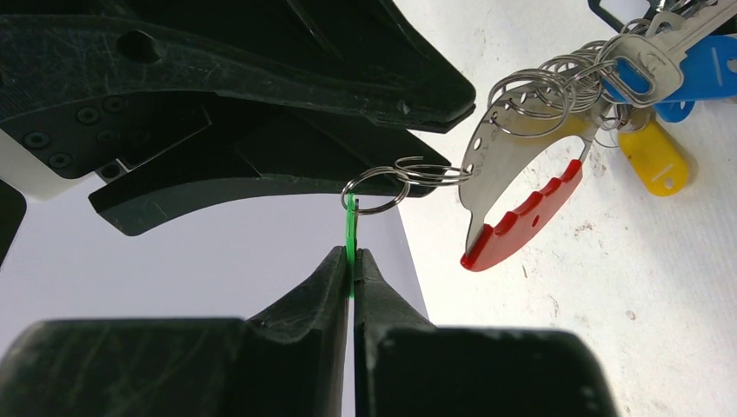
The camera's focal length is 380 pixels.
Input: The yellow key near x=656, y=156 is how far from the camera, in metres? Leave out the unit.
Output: 0.185
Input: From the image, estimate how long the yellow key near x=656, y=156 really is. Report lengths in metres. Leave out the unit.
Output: 0.036
